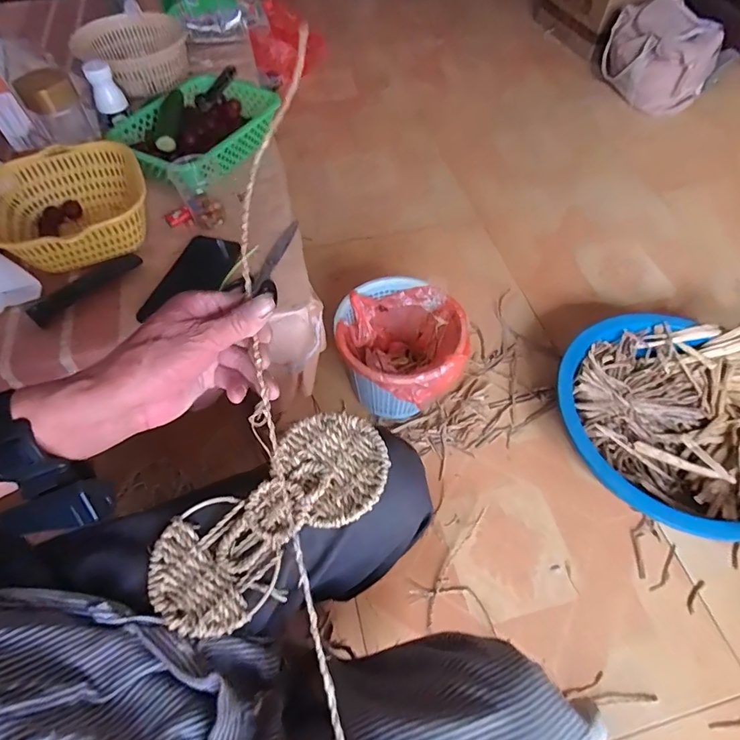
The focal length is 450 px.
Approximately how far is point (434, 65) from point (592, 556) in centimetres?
174.7

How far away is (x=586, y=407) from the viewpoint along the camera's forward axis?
2.976 feet

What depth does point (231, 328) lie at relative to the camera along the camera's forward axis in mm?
337

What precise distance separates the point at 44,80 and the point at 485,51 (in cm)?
173.3

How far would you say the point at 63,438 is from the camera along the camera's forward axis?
0.973 ft

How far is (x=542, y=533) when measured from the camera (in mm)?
844

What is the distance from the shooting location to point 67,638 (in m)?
0.307

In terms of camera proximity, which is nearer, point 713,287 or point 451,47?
point 713,287

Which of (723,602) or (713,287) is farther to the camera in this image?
(713,287)

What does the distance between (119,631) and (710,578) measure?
3.075ft

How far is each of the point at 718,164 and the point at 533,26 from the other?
1.012m

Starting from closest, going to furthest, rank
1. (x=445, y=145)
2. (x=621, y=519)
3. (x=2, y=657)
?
(x=2, y=657), (x=621, y=519), (x=445, y=145)

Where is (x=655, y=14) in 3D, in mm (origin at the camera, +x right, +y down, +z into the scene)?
(987, -1230, 1542)

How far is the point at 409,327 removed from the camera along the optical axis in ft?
3.267

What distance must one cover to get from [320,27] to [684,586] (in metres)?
2.086

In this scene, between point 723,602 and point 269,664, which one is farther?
point 723,602

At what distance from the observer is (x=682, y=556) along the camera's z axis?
0.815 metres

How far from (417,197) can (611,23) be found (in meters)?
1.110

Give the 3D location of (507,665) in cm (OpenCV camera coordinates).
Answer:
(11.0, 23.5, 35.5)

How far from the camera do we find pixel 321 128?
1556 mm

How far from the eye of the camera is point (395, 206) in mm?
1361

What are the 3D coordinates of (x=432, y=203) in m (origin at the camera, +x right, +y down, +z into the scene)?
(0.191, -0.508, 1.361)

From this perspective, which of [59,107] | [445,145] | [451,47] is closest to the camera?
[59,107]
